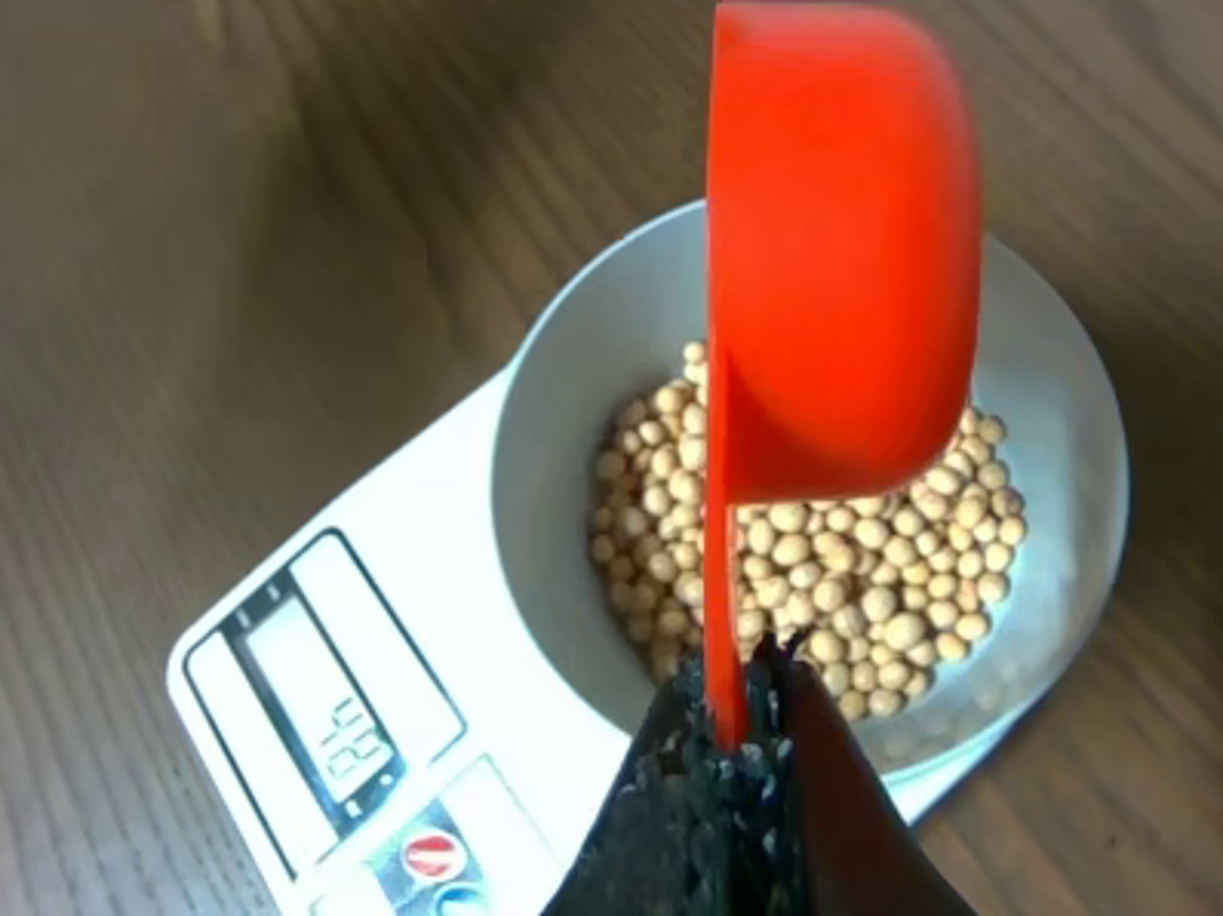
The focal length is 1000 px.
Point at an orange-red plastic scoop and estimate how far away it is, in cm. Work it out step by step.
Position in the image: (840, 139)
Edges: (712, 374), (970, 376)
Apparent size = √((970 - 712)² + (376 - 374)²) = 258 px
Actual size ≈ 2.7 cm
Distance = focal length × actual size / apparent size = 1000 × 2.7 / 258 = 10.5 cm
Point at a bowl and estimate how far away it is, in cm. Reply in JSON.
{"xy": [616, 327], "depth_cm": 22.0}
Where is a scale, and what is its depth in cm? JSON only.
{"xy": [410, 757], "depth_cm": 23.8}
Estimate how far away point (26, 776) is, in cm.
26.9
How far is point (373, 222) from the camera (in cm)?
32.9
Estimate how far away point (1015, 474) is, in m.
0.21
